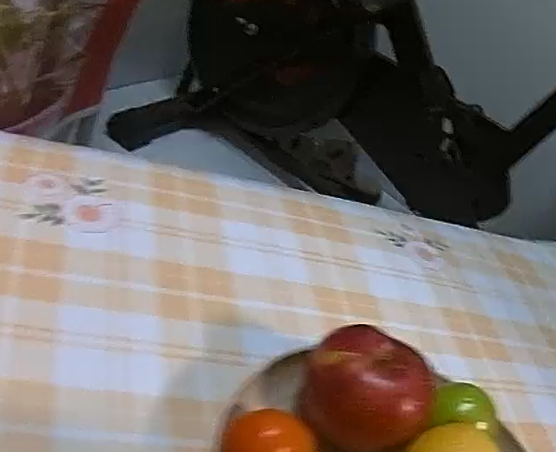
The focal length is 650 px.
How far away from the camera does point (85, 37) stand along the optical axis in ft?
3.020

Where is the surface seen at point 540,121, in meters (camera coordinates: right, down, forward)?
(0.479, -0.211, 1.128)

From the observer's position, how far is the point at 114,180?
1.428ft

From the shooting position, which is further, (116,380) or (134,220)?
(134,220)

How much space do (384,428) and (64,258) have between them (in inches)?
7.96

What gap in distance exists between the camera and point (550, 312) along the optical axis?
1.718 ft

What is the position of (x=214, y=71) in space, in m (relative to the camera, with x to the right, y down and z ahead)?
(-0.151, -0.367, 1.490)

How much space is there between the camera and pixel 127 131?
1405mm

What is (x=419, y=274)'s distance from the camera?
486 mm

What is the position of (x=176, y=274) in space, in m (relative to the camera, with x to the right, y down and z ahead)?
(-0.061, 0.028, 0.383)

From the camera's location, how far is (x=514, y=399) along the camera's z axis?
16.04 inches

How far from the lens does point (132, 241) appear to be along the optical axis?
0.391 metres

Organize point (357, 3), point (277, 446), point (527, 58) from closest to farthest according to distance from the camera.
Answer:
point (277, 446)
point (357, 3)
point (527, 58)

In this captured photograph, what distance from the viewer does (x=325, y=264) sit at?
1.476 ft

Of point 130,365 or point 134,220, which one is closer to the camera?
point 130,365

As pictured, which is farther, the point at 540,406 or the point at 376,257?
the point at 376,257

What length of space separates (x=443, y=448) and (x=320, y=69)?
1.163 meters

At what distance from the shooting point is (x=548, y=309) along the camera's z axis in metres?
0.527

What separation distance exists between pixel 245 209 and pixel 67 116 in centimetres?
66.3

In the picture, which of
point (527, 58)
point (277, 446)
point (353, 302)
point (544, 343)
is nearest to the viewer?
point (277, 446)

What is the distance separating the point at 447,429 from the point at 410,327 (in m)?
0.149

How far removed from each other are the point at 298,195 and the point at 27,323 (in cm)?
25.9

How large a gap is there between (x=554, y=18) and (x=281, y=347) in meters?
1.241
